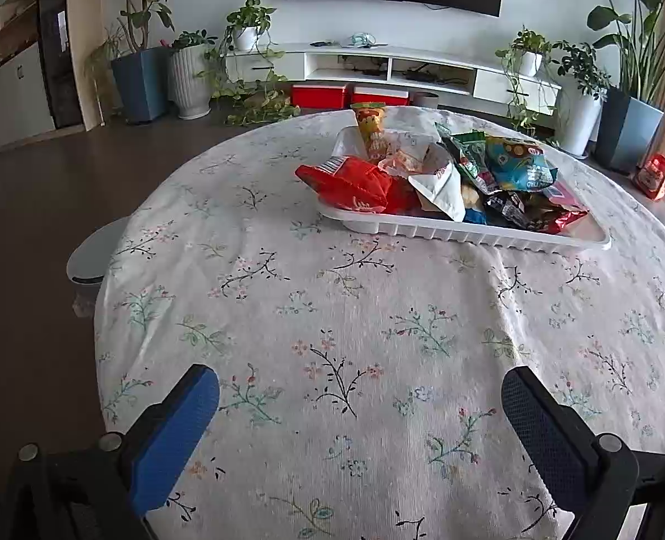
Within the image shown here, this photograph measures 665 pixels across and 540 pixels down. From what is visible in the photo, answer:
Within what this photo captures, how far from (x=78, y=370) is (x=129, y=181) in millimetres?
1045

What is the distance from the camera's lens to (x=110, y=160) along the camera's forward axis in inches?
66.08

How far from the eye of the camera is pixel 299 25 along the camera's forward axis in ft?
5.871

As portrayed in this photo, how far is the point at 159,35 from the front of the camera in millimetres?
1733

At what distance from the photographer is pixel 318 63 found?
75.11 inches

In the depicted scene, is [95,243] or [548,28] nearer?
[95,243]

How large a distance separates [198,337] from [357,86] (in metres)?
2.062

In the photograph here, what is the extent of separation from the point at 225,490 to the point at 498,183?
0.315 metres

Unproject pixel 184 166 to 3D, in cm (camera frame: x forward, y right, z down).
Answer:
(39.3, -18.8, -13.0)

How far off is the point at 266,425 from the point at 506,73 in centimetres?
203.0

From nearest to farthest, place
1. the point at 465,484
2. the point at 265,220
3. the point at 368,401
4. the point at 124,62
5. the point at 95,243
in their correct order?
the point at 465,484, the point at 368,401, the point at 265,220, the point at 95,243, the point at 124,62

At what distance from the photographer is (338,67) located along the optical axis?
1.939m

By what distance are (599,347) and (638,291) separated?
0.111m

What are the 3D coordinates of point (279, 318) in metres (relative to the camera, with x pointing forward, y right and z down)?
(0.221, -0.035, 0.031)

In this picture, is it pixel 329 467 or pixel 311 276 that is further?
pixel 311 276

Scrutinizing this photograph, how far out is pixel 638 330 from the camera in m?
0.200

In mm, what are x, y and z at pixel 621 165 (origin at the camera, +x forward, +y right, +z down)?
(1564, 1862, -691)

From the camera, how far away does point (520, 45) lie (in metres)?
1.417

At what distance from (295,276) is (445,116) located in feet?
1.492

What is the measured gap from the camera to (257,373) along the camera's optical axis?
0.624 ft

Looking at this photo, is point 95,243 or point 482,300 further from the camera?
point 95,243

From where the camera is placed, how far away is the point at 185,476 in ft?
0.458

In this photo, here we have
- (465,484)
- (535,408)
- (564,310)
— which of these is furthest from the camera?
(564,310)
